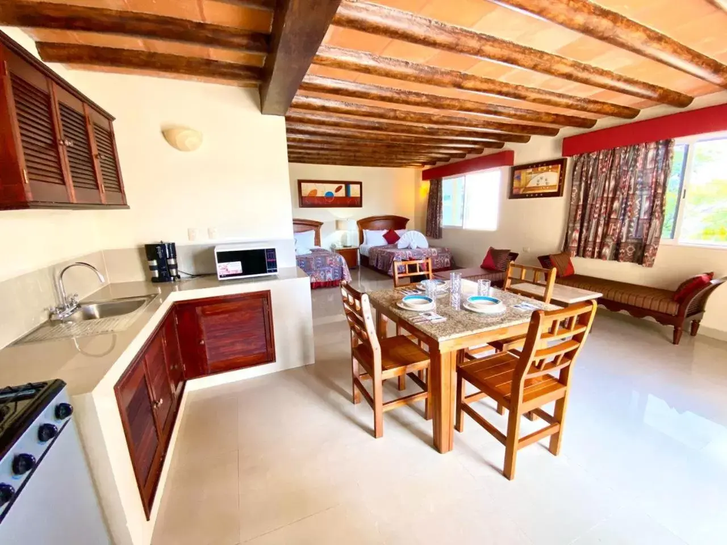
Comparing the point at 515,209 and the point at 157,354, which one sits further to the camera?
the point at 515,209

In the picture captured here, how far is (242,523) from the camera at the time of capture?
53.9 inches

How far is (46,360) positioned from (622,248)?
16.8 ft

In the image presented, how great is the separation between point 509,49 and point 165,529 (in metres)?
3.31

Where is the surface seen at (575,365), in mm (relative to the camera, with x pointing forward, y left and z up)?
(2674, -1905, -839)

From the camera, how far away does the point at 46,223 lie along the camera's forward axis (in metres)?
1.72

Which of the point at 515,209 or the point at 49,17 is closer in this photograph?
the point at 49,17

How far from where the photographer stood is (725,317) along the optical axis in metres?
3.01

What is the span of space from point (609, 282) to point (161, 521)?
4695 millimetres

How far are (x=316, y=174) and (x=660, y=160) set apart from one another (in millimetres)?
5423

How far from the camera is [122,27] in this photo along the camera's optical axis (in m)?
1.56

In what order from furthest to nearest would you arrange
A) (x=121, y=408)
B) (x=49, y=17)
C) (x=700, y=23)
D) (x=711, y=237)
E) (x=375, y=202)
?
(x=375, y=202) > (x=711, y=237) > (x=700, y=23) > (x=49, y=17) > (x=121, y=408)

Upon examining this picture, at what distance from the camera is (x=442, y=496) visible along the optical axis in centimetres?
147

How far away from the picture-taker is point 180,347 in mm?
2230

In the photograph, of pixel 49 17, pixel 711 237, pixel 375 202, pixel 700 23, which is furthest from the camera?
pixel 375 202

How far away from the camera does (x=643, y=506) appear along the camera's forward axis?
139cm

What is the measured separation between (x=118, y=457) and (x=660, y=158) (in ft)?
16.6

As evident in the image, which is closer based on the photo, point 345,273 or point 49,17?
point 49,17

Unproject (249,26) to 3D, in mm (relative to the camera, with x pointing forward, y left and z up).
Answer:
(1681, 646, 1389)

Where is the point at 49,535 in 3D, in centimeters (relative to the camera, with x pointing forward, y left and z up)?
(80, 85, -71)

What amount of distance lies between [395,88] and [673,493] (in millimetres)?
3245

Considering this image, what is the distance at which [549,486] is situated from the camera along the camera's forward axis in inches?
59.1

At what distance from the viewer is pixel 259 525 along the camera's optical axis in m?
1.36
